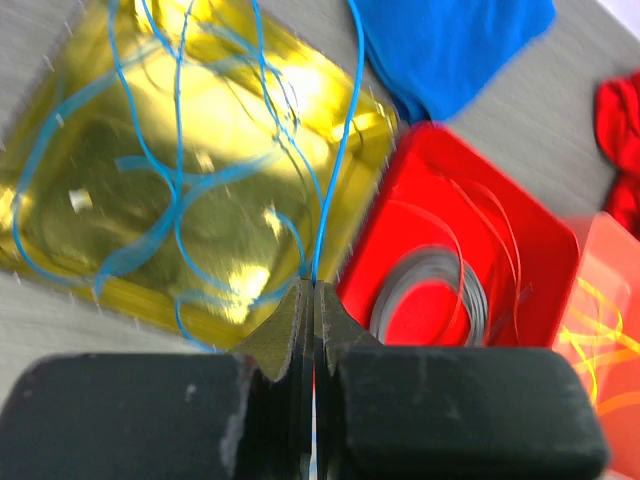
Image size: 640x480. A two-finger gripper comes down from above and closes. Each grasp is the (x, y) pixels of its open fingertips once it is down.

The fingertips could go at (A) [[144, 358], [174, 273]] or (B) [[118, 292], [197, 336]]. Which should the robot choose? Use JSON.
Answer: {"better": "A", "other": "too_narrow"}

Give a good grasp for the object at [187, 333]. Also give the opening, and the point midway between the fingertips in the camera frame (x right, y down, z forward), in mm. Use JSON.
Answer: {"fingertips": [[154, 342], [178, 294]], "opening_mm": 30, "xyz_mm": [-90, 44, 228]}

